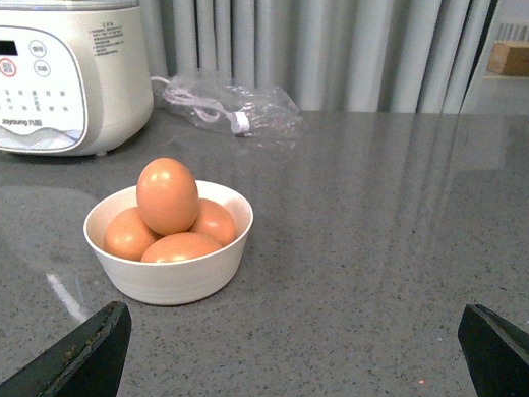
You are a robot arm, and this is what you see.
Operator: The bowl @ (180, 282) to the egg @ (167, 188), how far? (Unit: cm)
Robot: about 6.2 centimeters
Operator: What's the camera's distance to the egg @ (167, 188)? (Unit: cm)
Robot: about 26.7 centimeters
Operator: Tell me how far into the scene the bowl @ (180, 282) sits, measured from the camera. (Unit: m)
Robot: about 0.257 meters
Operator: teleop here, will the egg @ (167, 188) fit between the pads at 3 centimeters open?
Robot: no
